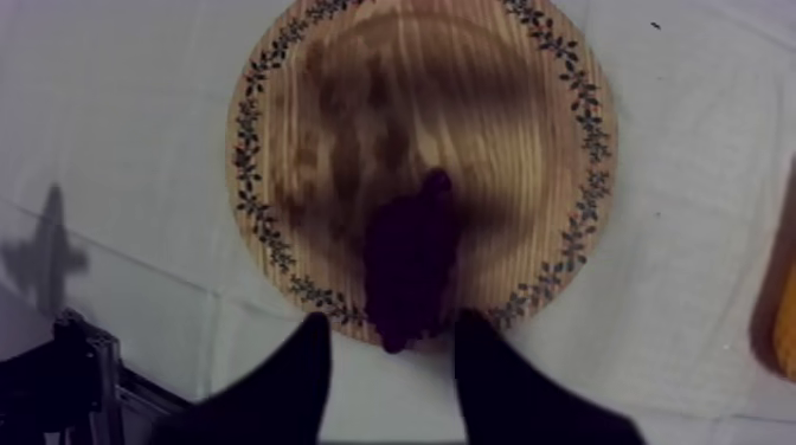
the grapes at 409,255 size along longest axis	0.113 m
required jaw opening for the grapes at 409,255	0.064 m
the board at 474,94 camera range	0.327 m
